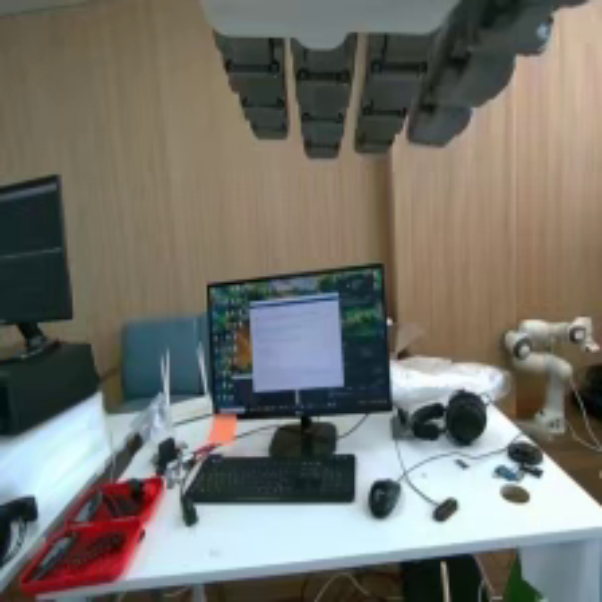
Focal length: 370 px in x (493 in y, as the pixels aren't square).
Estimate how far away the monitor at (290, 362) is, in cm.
112.7
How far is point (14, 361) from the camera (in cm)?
110.8
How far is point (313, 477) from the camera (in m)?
0.961
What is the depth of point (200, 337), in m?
2.720
